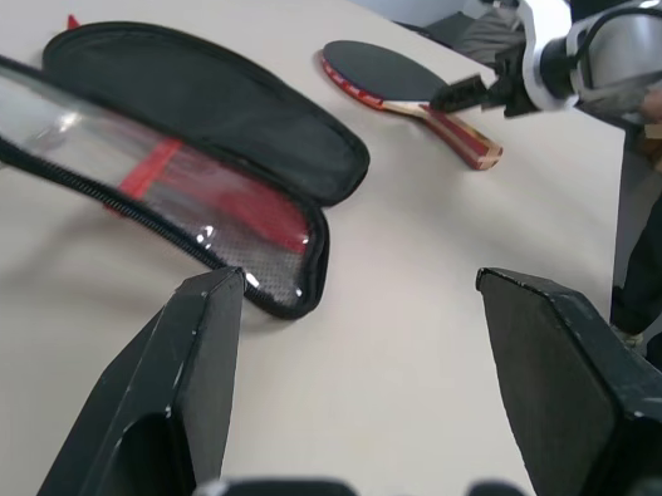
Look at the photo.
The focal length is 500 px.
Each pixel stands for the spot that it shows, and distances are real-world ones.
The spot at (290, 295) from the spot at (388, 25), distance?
57.4 cm
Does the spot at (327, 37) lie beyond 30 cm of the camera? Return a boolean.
true
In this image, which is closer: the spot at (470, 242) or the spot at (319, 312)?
the spot at (319, 312)
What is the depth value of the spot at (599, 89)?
33.8 cm
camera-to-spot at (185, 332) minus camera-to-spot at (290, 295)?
-19.1 cm
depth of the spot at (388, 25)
70.7 cm
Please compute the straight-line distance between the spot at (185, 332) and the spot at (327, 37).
59.5 cm
